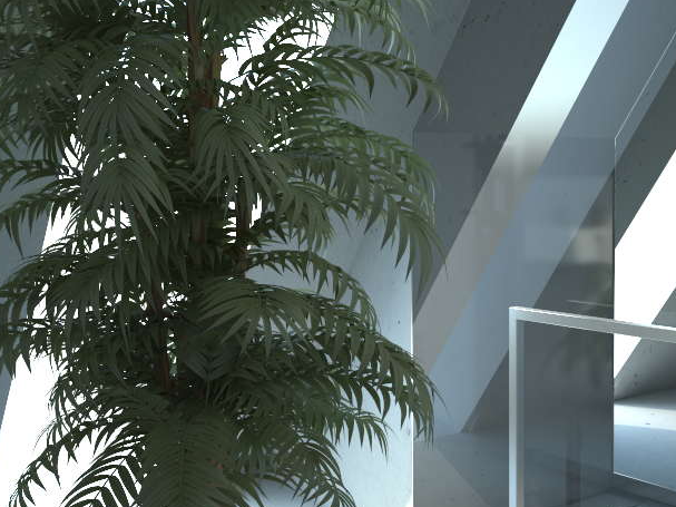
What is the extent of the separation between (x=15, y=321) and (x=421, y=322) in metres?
1.75

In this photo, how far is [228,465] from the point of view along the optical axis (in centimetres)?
148

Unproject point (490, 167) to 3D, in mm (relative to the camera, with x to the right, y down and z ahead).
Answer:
(449, -252, 2876)

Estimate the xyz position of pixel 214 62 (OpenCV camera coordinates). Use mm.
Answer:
(-237, -366, 1908)

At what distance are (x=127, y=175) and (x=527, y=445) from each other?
5.74 ft

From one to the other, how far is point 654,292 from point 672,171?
305 millimetres

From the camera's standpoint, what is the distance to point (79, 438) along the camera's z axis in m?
1.83

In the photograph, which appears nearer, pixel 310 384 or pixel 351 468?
pixel 310 384

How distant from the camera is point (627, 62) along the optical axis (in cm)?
244

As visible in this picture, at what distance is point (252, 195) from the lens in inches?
55.8

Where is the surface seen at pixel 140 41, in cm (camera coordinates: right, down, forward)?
(-33, -36, 169)

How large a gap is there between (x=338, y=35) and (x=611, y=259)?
3.23ft

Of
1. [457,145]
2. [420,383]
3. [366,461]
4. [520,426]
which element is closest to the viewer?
[420,383]

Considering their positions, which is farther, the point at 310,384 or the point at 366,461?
the point at 366,461

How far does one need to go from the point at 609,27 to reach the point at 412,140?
854mm

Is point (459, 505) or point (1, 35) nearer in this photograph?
point (1, 35)

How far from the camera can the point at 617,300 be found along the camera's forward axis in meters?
2.51

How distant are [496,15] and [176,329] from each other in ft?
5.11

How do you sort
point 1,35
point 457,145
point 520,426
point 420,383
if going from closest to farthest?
point 420,383, point 1,35, point 520,426, point 457,145

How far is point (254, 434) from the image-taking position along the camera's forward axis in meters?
1.70

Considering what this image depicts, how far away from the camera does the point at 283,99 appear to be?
1.86 metres

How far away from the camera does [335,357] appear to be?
1576 mm

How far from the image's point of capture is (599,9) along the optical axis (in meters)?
2.51
